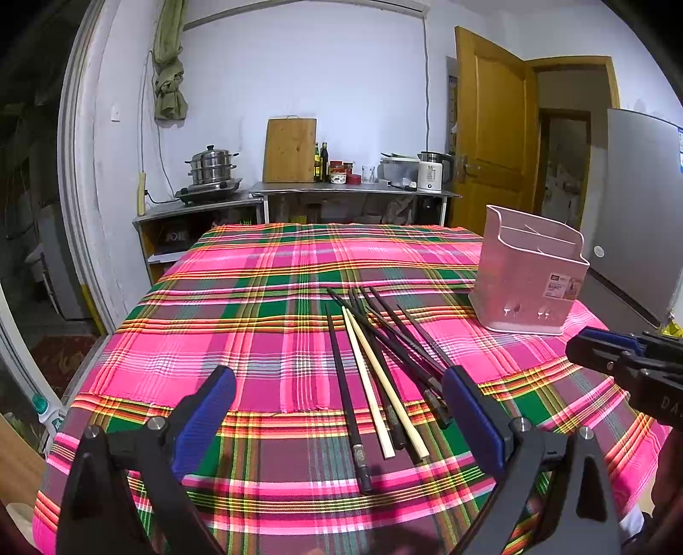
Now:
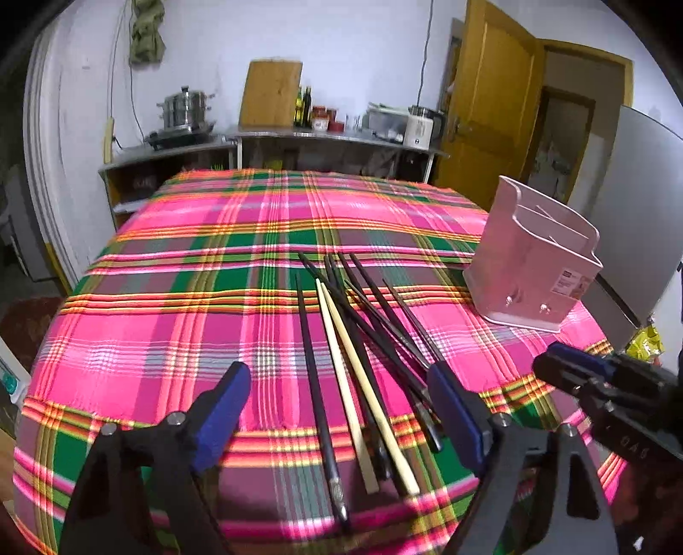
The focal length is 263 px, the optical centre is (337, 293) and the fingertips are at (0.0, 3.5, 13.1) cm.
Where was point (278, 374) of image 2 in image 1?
[312, 373]
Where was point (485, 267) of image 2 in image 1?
[484, 286]
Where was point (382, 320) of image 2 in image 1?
[397, 334]
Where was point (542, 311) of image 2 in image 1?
[540, 317]
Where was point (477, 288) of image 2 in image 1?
[479, 306]
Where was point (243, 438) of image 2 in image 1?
[283, 418]
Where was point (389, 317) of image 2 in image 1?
[403, 332]
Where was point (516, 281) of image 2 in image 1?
[511, 292]
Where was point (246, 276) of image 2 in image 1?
[285, 306]
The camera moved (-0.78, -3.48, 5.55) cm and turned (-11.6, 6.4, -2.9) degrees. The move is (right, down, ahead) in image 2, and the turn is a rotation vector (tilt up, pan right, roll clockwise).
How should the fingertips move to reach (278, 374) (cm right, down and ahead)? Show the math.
Match in image 1: (312, 373)
Lens distortion: small
Without the rotation = (312, 373) rotated by (11.6, -6.4, 2.9) degrees = (281, 316)
Disparity in y = 316 − 374 = -58 px
Pixels from centre = 316 − 293 = 23 px
Depth = (focal length × move down − pixels from centre × move ahead) / disparity = (263 × (-3.48) − 23 × 5.55) / (-58) = (-915.24 − 127.65) / (-58) = -1042.89 / (-58) = 18.0 cm
Right of the camera ≈ -4.2 cm
Down from the camera ≈ 5.8 cm
Offset = (right, down, depth) − fingertips = (-4.2, 5.8, 18.0) − (0.0, 3.5, 13.1) = (-4.2, 2.3, 4.9) cm
Is that point where the fingertips would close? no
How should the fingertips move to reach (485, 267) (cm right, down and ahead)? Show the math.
Match in image 1: (484, 286)
Lens distortion: large, but it mostly cancels out here
Without the rotation = (484, 286) rotated by (11.6, -6.4, 2.9) degrees = (452, 240)
Disparity in x = 452 − 485 = -33 px
Pixels from centre = 452 − 337 = 115 px
Depth = (focal length × move right − pixels from centre × move ahead) / disparity = (263 × (-0.78) − 115 × 5.55) / (-33) = (-205.14 − 638.25) / (-33) = -843.39 / (-33) = 25.6 cm
Right of the camera ≈ 16.4 cm
Down from the camera ≈ -2.8 cm
Offset = (right, down, depth) − fingertips = (16.4, -2.8, 25.6) − (0.0, 3.5, 13.1) = (16.4, -6.3, 12.5) cm
Is that point where the fingertips would close? no
